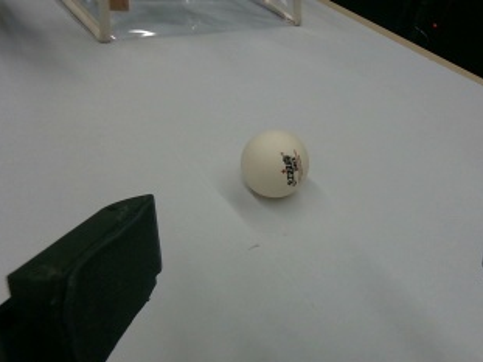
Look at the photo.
Can you estimate how wide the runaway ball actually is, in m? Roughly is fine. Reply in plain English. That'd be about 0.04 meters.
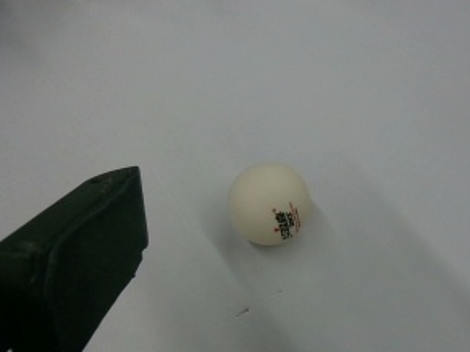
Can you estimate how wide the ball actually is, in m? Roughly is fine. Reply in plain English. That'd be about 0.04 meters.
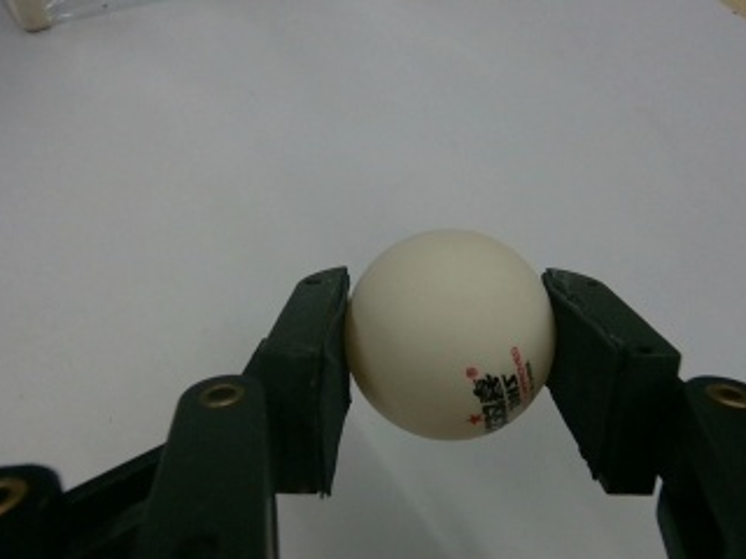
Can you estimate how wide the cream ping-pong ball actually is, in m? Roughly is fine. Reply in plain English. That'd be about 0.03 meters.
